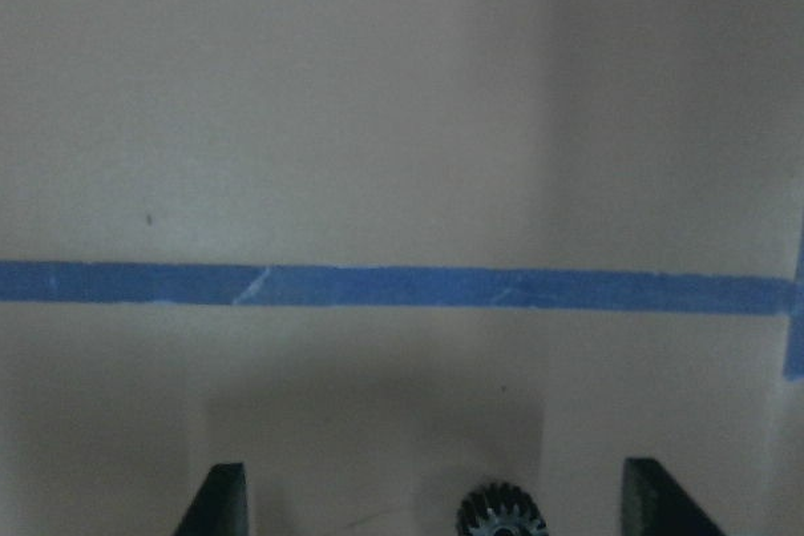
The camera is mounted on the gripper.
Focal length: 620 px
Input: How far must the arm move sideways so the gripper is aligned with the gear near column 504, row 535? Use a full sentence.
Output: The lateral shift required before the jaws line up with the gear near column 504, row 535 is 0.7 in right.
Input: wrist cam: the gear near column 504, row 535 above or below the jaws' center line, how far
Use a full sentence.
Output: Seen from the wrist camera, the gear near column 504, row 535 sits off the gripper axis vertically, at 0.5 in down.
